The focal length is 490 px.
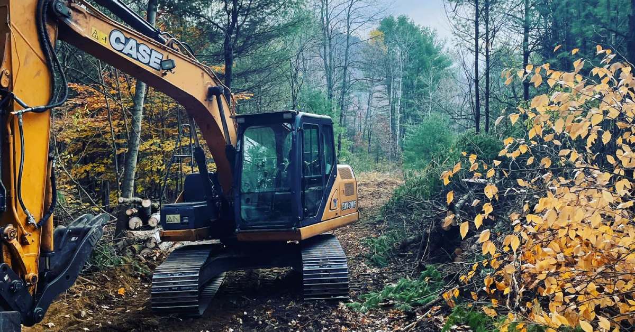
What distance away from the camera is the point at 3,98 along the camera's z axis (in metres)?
3.63

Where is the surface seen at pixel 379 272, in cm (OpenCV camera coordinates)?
(96, 164, 761)

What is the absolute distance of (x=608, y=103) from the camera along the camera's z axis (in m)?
3.28

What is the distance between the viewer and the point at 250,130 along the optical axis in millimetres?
6352

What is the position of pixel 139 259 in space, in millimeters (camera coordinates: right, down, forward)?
(-2916, 1543, 8102)

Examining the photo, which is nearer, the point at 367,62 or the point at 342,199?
the point at 342,199

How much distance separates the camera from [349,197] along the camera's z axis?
25.3 ft

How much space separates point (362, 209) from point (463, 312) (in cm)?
876

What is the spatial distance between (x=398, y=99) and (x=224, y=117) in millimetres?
24137

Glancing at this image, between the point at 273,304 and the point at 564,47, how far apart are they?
27.0ft

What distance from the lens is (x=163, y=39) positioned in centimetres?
547

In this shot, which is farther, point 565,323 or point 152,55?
point 152,55

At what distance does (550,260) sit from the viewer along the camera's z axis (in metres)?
3.46

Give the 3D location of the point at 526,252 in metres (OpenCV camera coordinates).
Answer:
(1.64, 0.68, 3.88)

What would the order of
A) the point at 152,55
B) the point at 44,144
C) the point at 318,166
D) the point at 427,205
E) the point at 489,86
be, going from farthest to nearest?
the point at 489,86, the point at 427,205, the point at 318,166, the point at 152,55, the point at 44,144

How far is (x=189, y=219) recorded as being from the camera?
6.22 meters

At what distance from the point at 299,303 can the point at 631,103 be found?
431 centimetres

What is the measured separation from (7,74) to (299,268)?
14.0 ft

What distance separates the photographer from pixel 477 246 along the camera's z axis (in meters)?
5.77

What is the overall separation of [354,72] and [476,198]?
2430 centimetres

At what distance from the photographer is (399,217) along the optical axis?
10094 mm

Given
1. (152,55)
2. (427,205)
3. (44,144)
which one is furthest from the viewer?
(427,205)

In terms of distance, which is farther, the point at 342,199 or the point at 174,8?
the point at 174,8
